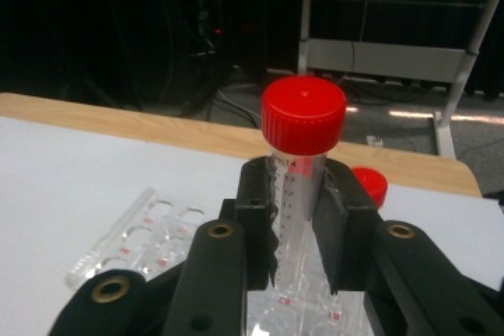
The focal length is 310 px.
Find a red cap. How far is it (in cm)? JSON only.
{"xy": [303, 101], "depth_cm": 6.4}
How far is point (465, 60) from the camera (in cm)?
132.0
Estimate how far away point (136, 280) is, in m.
0.057
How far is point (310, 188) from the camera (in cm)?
7.5
